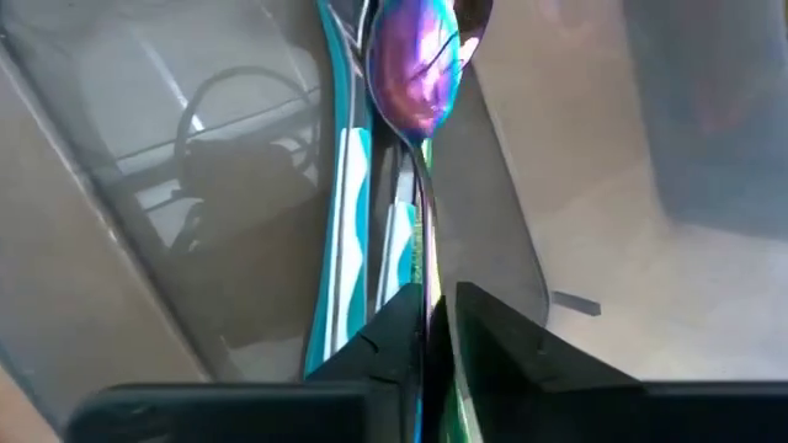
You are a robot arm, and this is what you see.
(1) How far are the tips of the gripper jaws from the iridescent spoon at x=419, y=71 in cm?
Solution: 5.8 centimeters
